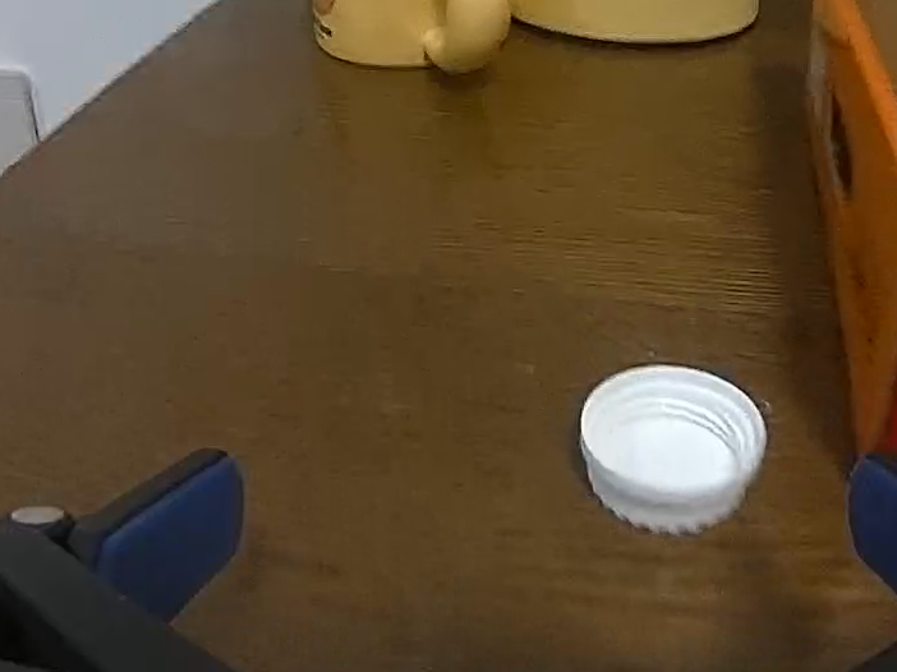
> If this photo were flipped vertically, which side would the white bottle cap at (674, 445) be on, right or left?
right
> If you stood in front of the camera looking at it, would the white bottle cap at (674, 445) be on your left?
yes
